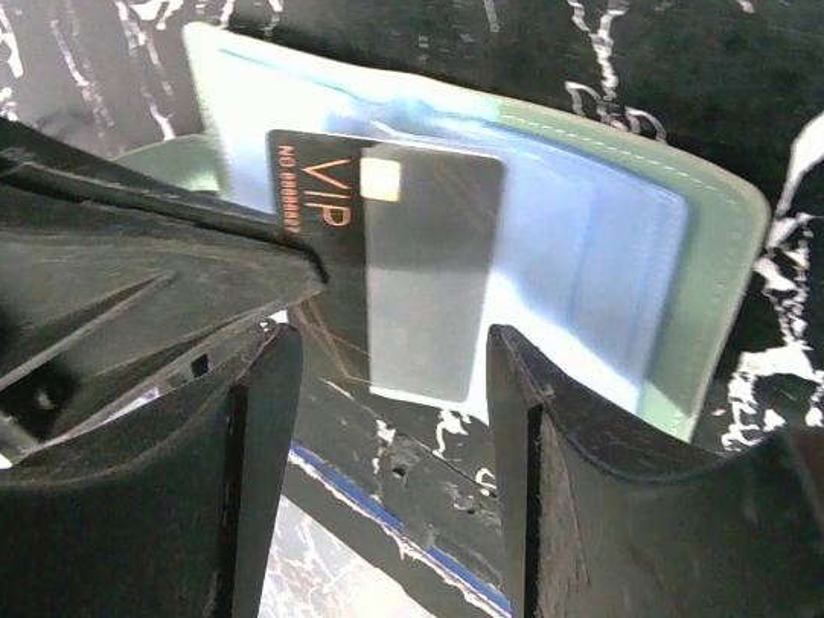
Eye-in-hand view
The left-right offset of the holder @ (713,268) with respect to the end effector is 2.5 inches to the right.
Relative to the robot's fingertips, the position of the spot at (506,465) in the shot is lower.
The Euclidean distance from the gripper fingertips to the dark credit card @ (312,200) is 1.5 inches.
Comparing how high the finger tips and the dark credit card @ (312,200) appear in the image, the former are lower.
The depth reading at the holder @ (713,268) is 5.0 inches.
